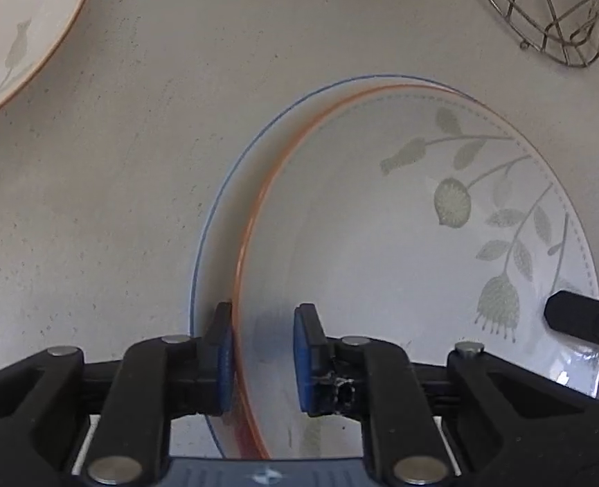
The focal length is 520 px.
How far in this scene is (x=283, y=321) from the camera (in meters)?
0.176

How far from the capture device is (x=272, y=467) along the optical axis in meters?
0.064

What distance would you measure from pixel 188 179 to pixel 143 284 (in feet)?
0.151

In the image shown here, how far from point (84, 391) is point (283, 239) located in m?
0.099

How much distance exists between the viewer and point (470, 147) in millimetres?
215

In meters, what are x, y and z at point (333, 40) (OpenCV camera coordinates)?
(0.018, -0.100, 0.244)

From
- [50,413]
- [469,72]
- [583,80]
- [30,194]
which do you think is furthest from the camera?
[583,80]

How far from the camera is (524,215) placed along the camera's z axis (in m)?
0.225

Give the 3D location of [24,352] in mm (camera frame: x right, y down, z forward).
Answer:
(-100, 42, 169)

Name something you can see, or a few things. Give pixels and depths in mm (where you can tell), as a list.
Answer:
- pale speckled countertop (146, 52): 204 mm
- orange-rimmed floral plate (416, 260): 215 mm
- blue-rimmed plate (212, 232)

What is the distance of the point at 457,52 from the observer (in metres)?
0.278

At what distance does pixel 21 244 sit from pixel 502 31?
0.992 ft

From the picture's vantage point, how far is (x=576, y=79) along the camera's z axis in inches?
12.91

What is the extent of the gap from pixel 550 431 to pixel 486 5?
306mm

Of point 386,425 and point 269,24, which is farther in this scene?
point 269,24

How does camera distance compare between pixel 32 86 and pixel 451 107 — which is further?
pixel 451 107

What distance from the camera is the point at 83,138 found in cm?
18.9

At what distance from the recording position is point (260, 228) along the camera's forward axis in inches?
6.68
